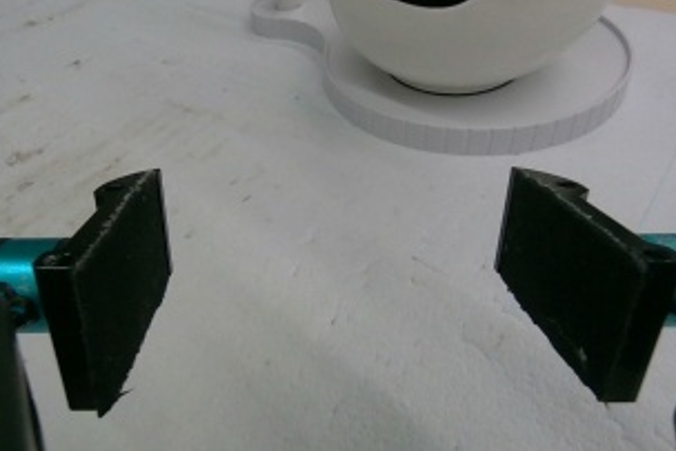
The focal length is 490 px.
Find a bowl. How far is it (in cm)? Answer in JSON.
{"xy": [474, 27], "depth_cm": 19.3}
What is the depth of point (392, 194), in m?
0.219
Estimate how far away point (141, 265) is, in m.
0.097
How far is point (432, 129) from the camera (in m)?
0.231
